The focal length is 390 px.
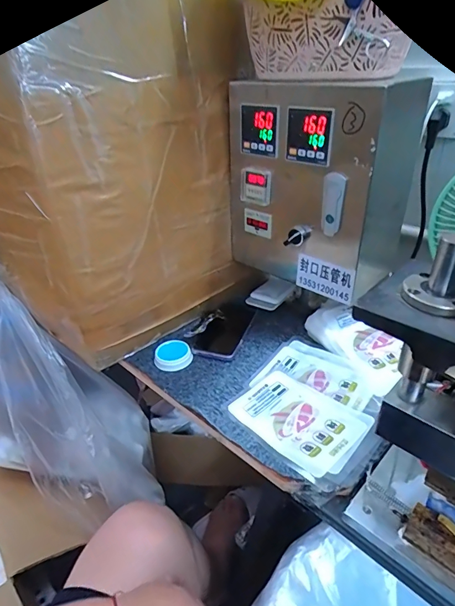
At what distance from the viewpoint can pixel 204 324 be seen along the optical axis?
2.294 feet

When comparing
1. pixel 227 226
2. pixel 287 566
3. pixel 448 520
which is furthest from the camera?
pixel 227 226

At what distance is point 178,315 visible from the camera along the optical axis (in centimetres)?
70.2

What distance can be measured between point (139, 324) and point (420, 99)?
1.704ft

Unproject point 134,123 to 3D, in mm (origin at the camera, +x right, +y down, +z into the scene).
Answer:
(-119, -228, 501)

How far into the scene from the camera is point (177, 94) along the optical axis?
53.4 cm

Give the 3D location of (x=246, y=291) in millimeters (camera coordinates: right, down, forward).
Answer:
(37, -24, 789)

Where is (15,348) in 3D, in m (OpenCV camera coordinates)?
(-0.387, 0.084, 0.720)

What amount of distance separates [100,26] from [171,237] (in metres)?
0.283

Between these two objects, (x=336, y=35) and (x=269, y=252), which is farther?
(x=269, y=252)

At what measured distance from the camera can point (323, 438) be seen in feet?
1.676

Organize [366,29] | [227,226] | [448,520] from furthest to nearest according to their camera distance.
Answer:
[227,226], [366,29], [448,520]

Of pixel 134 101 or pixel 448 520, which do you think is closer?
pixel 448 520

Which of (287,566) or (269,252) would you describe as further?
(269,252)

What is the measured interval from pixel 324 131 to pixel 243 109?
0.133 metres

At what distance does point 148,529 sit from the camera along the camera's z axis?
1.798 ft

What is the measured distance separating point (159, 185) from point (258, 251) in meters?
0.209

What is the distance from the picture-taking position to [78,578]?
51.1cm

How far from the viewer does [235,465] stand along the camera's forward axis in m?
1.027

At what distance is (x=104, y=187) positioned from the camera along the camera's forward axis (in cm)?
52.1

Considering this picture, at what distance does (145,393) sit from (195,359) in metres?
0.693

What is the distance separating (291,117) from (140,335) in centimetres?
40.8

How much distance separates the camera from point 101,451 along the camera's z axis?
694 millimetres
